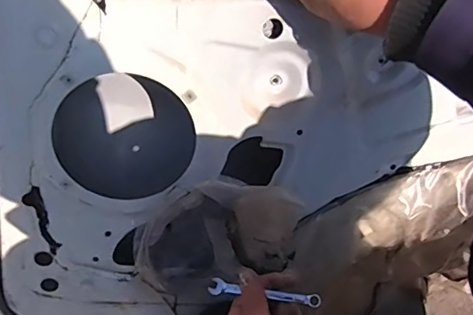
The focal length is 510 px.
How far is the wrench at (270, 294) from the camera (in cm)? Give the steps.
Edge pixels: (210, 286), (321, 300)
True size across the view ≈ 11.9 cm
Size in the image = √((321 - 210)² + (300 - 286)²) = 112 px
Depth = focal length · true size / size in the image = 510 · 11.9 / 112 = 54.2 cm
